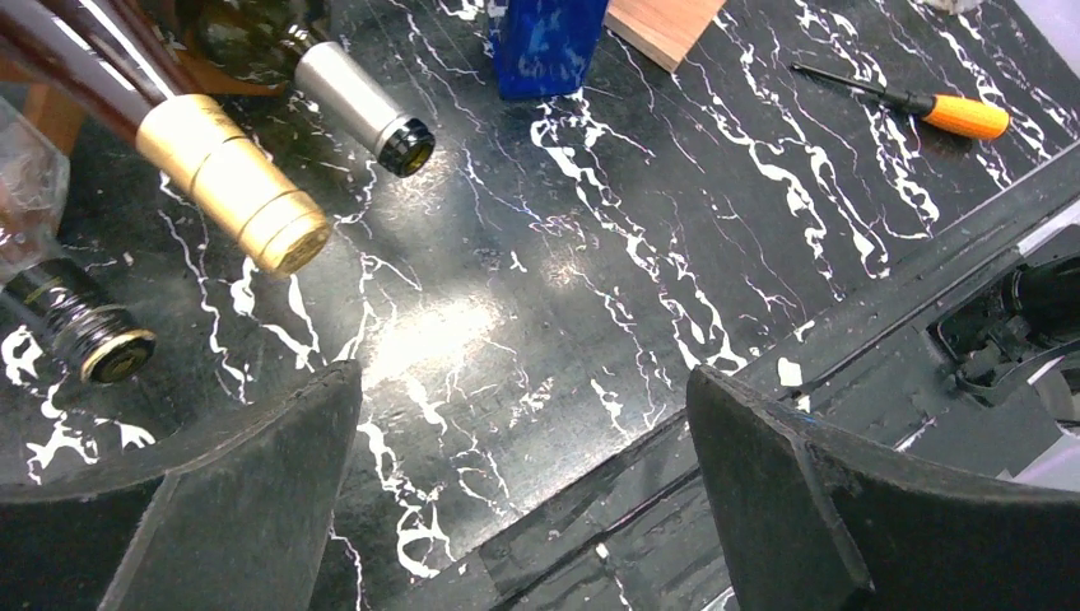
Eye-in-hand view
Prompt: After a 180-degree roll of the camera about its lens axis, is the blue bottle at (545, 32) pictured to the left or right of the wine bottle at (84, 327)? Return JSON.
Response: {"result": "left"}

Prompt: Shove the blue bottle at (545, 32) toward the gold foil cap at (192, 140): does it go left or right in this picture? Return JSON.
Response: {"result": "left"}

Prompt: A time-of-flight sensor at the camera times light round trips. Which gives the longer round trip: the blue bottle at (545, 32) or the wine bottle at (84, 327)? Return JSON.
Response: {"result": "the blue bottle"}

